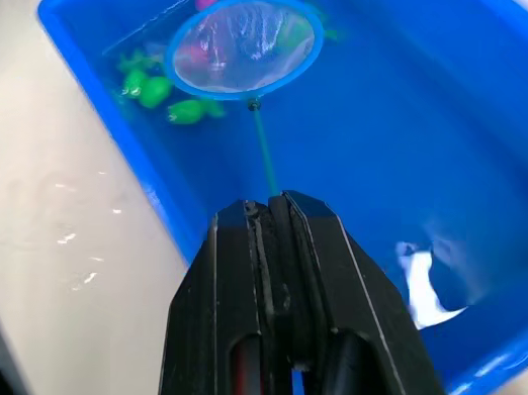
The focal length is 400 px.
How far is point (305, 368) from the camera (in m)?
0.062
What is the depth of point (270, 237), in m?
0.075
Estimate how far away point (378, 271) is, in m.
0.065
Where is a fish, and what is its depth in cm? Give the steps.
Location: (151, 89)
Edge pixels: (144, 82), (163, 100)
Apparent size = √((163 − 144)² + (100 − 82)²) = 26 px
Real size ≈ 1.7 cm
Distance from the camera = focal length × real size / apparent size = 400 × 1.7 / 26 = 26.2 cm
